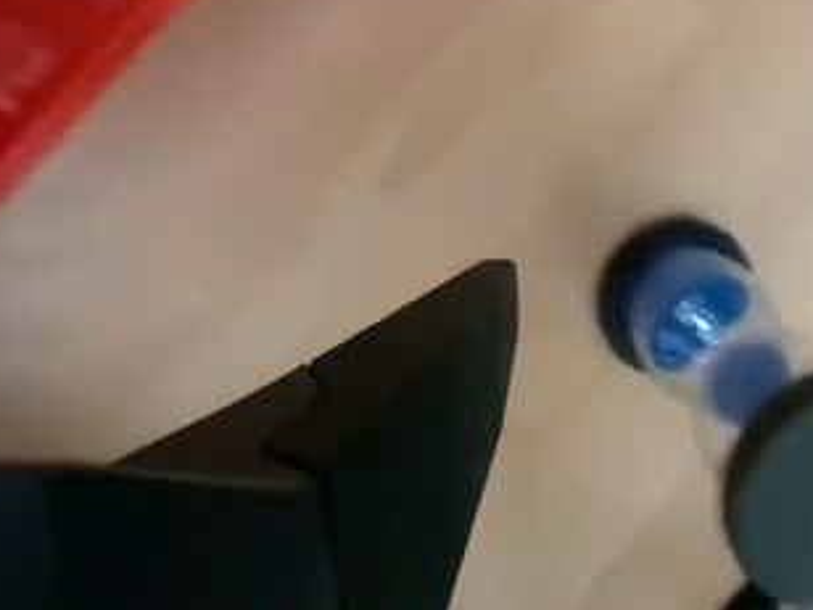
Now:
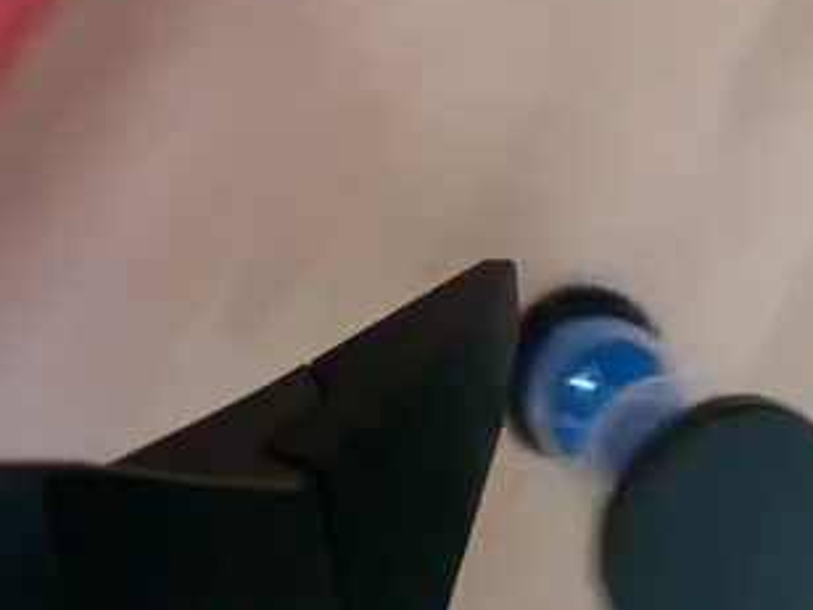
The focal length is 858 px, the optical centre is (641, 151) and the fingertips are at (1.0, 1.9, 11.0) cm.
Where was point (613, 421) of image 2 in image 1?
[720, 359]
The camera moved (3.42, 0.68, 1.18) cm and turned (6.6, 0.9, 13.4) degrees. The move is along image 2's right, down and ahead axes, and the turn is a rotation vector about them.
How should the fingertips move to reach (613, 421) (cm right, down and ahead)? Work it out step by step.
Same point in image 1: (720, 359)
Lens distortion: small
Without the rotation = (720, 359) rotated by (-6.6, -0.9, -13.4) degrees = (768, 442)
Shift in x = 768 - 613 = 155 px
Pixels from centre = 768 - 641 = 127 px
Depth = (focal length * move right - pixels from centre * move ahead) / shift = (858 * 3.42 - 127 * 1.18) / 155 = (2934.36 - 149.86) / 155 = 2784.5 / 155 = 18.0 cm
Right of the camera = (x - centre x) * depth / focal length = (613 - 641) * 18.0 / 858 = -0.6 cm
Down from the camera = (y - centre y) * depth / focal length = (421 - 151) * 18.0 / 858 = 5.7 cm
From the fingertips = (right, down, depth) - fingertips = (-0.6, 5.7, 18.0) - (1.0, 1.9, 11.0) = (-1.6, 3.8, 7.0) cm
Between the fingers? no
